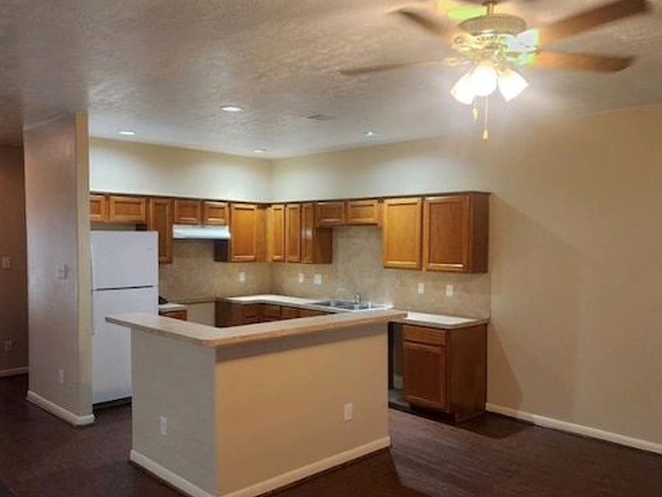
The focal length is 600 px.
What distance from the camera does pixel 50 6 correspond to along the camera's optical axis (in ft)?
8.34

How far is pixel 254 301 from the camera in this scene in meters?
6.97

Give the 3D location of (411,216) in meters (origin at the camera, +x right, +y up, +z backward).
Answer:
(0.77, 0.31, -5.81)

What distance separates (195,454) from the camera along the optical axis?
3.52 meters

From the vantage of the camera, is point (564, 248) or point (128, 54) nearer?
point (128, 54)

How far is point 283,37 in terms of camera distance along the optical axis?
2.98 metres

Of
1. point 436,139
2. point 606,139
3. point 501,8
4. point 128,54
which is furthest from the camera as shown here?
point 436,139

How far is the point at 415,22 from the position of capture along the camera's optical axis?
277 centimetres

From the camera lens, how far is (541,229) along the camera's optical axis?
516cm

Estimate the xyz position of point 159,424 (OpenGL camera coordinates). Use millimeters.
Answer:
(-1123, -1154, -3829)

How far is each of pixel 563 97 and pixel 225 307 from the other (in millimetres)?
4330

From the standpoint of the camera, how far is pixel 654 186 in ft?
14.9

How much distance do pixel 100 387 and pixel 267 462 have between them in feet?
7.74

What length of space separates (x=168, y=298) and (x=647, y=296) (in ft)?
15.6

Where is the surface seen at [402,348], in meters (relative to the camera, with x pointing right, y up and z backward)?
(0.66, -0.92, -5.53)

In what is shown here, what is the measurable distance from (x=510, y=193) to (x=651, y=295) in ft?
4.69

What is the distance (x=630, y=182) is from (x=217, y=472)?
3.67 metres

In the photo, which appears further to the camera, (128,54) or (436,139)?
(436,139)

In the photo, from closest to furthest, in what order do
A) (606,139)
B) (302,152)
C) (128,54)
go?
(128,54)
(606,139)
(302,152)

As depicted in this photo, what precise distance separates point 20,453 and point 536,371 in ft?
13.7

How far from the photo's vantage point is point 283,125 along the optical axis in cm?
537

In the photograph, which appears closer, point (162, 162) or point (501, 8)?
point (501, 8)

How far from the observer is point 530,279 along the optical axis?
5.22m
